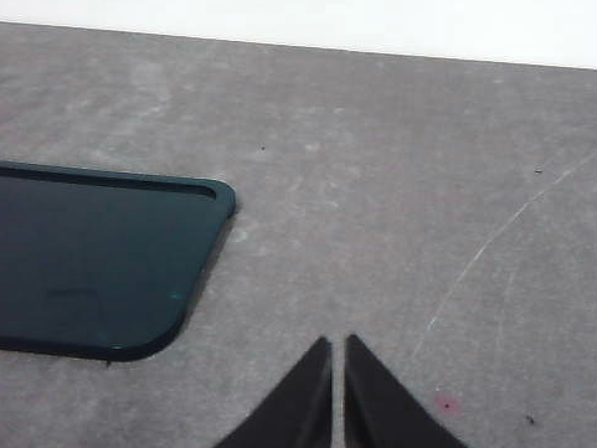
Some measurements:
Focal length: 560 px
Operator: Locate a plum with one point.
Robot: I can't see the plum here.
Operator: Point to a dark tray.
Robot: (53, 261)
